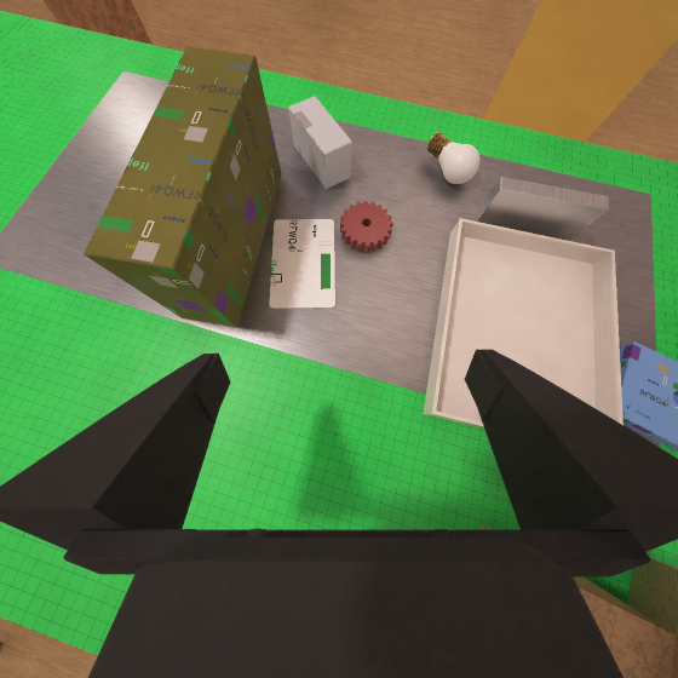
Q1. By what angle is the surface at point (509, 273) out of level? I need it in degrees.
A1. 0 deg

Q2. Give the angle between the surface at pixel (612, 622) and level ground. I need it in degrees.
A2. 0 deg

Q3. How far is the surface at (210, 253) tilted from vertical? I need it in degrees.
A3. 0 deg

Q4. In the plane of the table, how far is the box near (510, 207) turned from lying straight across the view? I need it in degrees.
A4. 13 deg

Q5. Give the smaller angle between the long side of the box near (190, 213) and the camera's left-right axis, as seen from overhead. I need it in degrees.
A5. 80 deg

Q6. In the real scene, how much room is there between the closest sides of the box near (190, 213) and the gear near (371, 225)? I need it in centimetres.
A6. 6.5 cm

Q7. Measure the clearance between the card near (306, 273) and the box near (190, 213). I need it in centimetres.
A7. 0.5 cm

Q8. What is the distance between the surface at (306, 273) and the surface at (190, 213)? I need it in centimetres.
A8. 10.4 cm

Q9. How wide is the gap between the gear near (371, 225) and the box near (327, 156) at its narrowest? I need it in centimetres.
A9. 3.5 cm

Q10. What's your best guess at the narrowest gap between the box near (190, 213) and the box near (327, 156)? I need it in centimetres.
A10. 2.8 cm

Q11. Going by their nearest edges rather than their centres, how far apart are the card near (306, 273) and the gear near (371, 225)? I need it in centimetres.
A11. 0.5 cm

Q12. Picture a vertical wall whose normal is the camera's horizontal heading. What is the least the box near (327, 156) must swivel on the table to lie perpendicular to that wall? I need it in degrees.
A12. 34 deg

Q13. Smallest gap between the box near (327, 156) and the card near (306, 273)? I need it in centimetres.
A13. 3.4 cm

